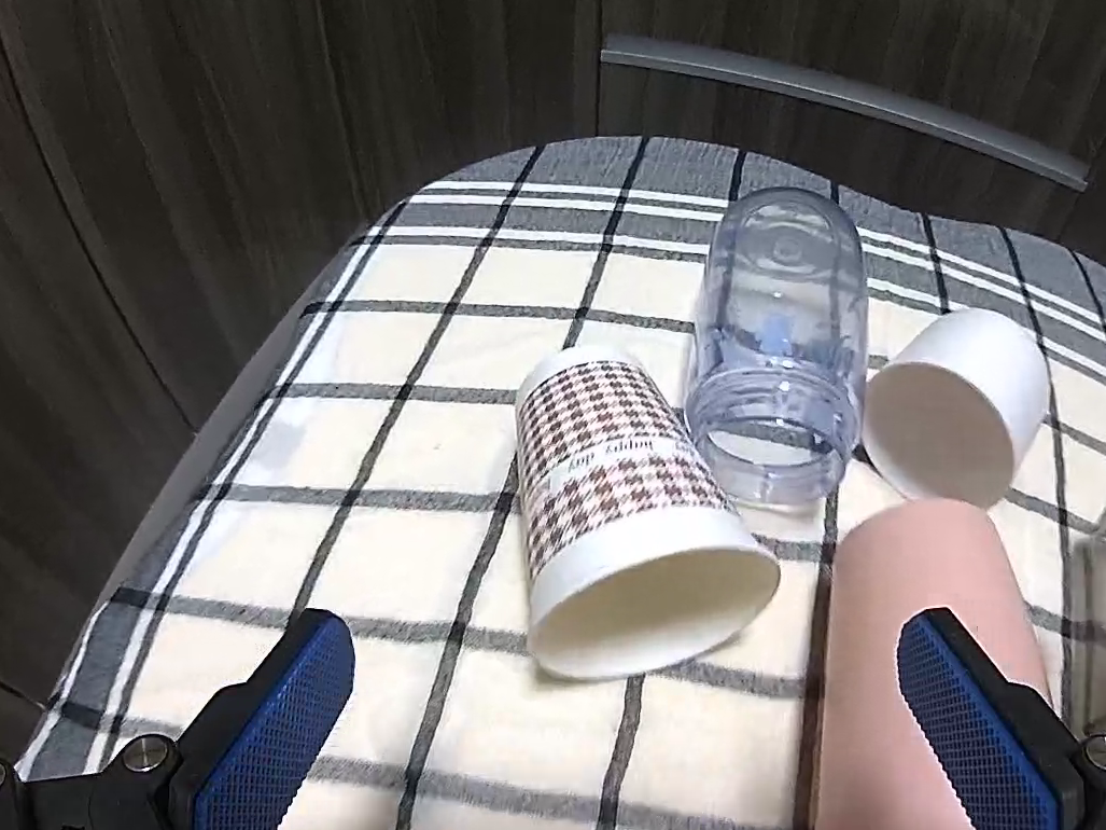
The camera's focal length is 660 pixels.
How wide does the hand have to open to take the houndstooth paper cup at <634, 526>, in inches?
Maybe 2.4 in.
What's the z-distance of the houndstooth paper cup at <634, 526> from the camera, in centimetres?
16.5 cm.
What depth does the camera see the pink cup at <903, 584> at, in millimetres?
It's 173 mm away.
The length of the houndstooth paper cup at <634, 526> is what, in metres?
Somewhere around 0.102 m.
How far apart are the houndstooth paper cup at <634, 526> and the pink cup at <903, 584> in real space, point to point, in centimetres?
Somewhere around 7.9 cm.
